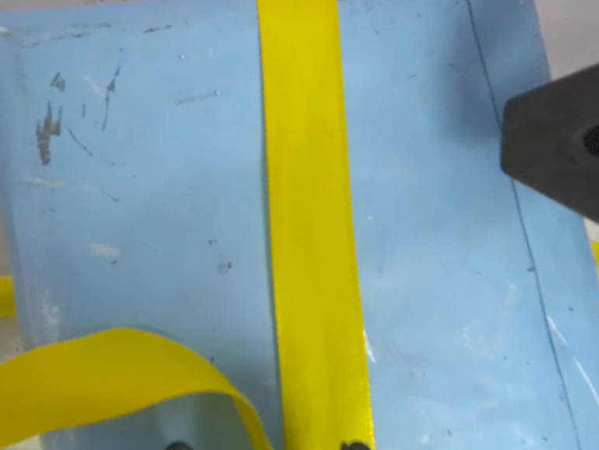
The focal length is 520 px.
Need to know the nearer one: pixel (x=147, y=446) or pixel (x=473, y=155).
[A] pixel (x=147, y=446)
[B] pixel (x=473, y=155)
A
Find the distance between the bright yellow ribbon near (x=308, y=201) and the camera.
[A] 115 millimeters
[B] 59 millimeters
A
Of pixel (x=60, y=118) and pixel (x=429, y=44), which sits deeper in the scene?
[A] pixel (x=60, y=118)
[B] pixel (x=429, y=44)
B
does pixel (x=139, y=144) sit further than 140 millimeters away from the lens
[A] Yes
[B] No
B
